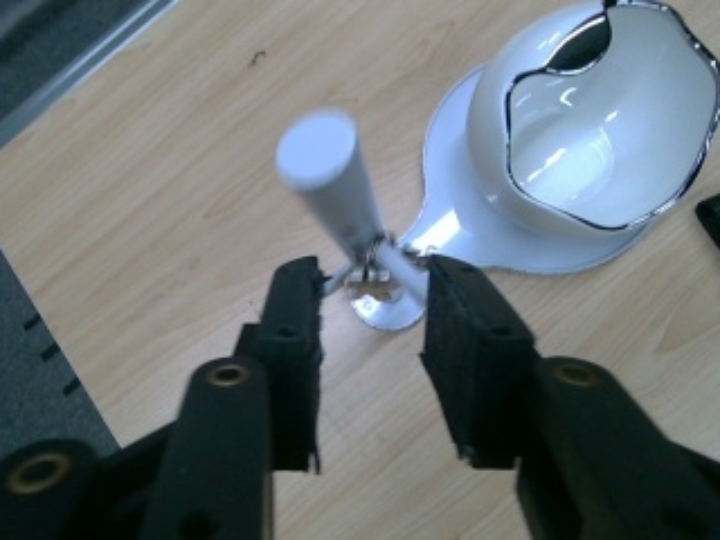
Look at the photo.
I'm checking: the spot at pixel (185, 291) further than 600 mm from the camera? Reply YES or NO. NO
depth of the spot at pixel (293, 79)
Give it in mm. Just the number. 400
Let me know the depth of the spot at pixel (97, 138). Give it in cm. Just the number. 41.1
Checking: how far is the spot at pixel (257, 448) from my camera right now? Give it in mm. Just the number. 56
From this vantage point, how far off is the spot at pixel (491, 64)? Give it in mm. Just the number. 288
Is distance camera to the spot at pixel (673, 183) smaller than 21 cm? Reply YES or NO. NO
